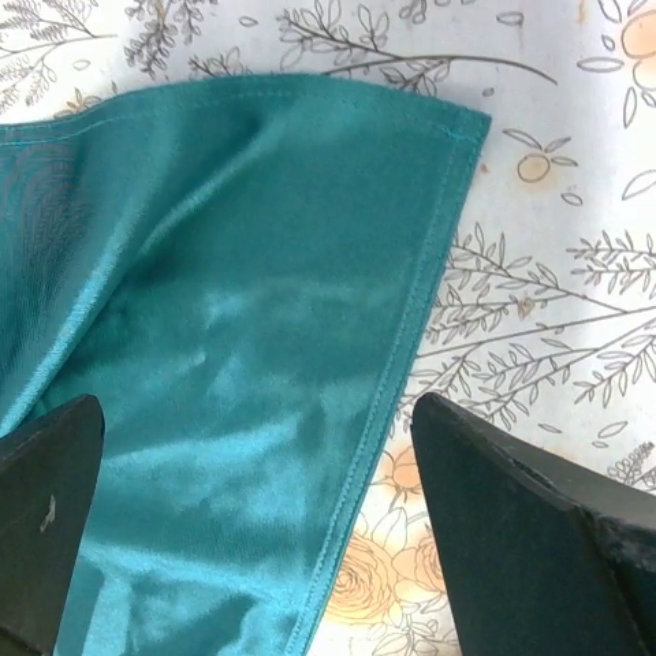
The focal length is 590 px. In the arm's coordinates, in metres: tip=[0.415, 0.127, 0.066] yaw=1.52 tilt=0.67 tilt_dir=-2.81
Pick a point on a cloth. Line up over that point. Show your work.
Cloth: pixel (167, 253)
Spot straight below the gripper: (309, 342)
Error right in the picture: about -0.051 m
Error up in the picture: about 0.030 m
Picture right, in the arm's axes = (cos(yaw), sin(yaw)) = (cos(1.52), sin(1.52)) = (0.051, 0.999)
Picture up, in the arm's axes = (-sin(yaw), cos(yaw)) = (-0.999, 0.051)
Move = error right * picture right + error up * picture up = -0.051 * (0.051, 0.999) + 0.030 * (-0.999, 0.051) = (-0.033, -0.049) m
Goal = tip + move = (0.415, 0.127) + (-0.033, -0.049) = (0.382, 0.078) m
Length of the move = sqrt((-0.033)^2 + (-0.049)^2) = 0.059 m
Lined up before moving (within 0.02 m)? 0.059 >= 0.02, so no
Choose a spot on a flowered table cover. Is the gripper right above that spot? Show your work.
Flowered table cover: pixel (630, 338)
Spot straight below the gripper: (309, 342)
Error right in the picture: about 0.100 m
Error up in the picture: about 0.008 m
Picture right, in the arm's axes = (cos(yaw), sin(yaw)) = (cos(1.52), sin(1.52)) = (0.051, 0.999)
Picture up, in the arm's axes = (-sin(yaw), cos(yaw)) = (-0.999, 0.051)
Move = error right * picture right + error up * picture up = 0.100 * (0.051, 0.999) + 0.008 * (-0.999, 0.051) = (-0.003, 0.100) m
Goal = tip + move = (0.415, 0.127) + (-0.003, 0.100) = (0.412, 0.227) m
Length of the move = sqrt((-0.003)^2 + 0.100^2) = 0.100 m
Lined up (within 0.02 m)? 0.100 >= 0.02, so no
